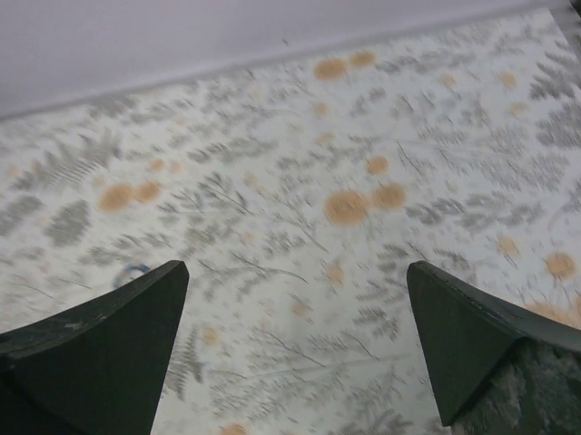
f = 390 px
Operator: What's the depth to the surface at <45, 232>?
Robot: ~44.4 centimetres
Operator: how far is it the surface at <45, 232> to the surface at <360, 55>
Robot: ~42.0 centimetres
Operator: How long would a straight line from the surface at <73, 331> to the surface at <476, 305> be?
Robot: ~9.2 centimetres
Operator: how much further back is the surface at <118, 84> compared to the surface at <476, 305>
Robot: ~47.1 centimetres
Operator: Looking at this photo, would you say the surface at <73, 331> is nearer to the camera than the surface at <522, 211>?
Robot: yes
